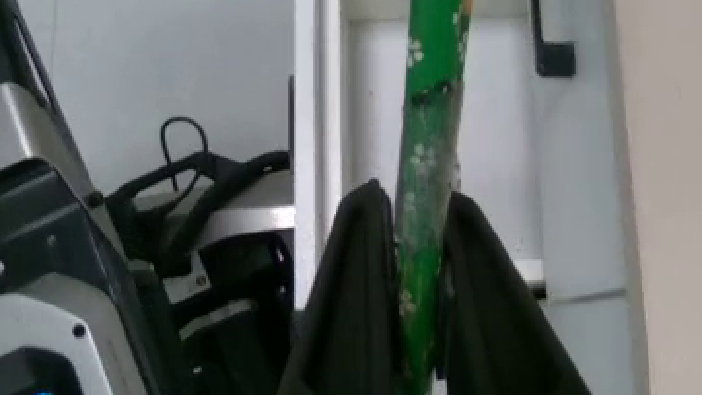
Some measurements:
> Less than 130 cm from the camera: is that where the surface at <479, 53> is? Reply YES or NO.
YES
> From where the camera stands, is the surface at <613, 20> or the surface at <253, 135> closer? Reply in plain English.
The surface at <613, 20> is nearer.
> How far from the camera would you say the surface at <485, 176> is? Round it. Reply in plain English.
Estimated at 68 cm.
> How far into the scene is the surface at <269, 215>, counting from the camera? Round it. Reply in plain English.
The depth is 91 cm.
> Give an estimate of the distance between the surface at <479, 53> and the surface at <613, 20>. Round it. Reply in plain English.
Around 42 cm, point to point.
